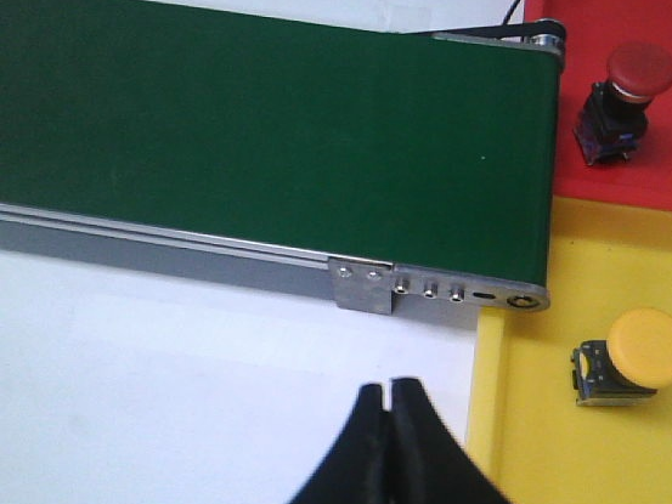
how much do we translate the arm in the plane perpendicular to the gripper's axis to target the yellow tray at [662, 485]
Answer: 5.7 in right, then 6.0 in down.
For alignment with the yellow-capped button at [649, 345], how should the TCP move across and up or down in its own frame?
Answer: 4.6 in right, then 2.4 in down.
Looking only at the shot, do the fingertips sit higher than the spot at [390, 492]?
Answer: Yes.
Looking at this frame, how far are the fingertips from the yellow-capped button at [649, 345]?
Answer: 7.8 in.
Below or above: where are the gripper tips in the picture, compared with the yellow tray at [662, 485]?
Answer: Above.
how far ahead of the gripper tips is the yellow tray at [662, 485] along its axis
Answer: 6.5 in.
